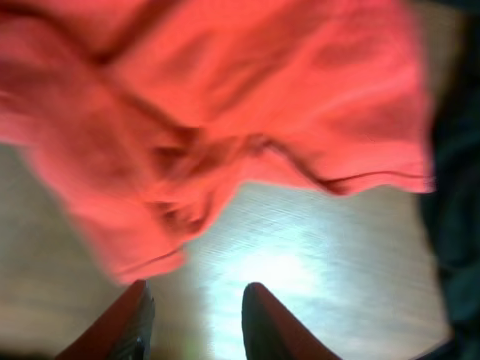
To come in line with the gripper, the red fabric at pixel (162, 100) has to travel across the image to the right.
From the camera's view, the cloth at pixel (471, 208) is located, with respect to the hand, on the right.
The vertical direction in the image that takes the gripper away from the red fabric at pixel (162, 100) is down.
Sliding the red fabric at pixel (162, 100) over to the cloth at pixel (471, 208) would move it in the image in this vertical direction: down.
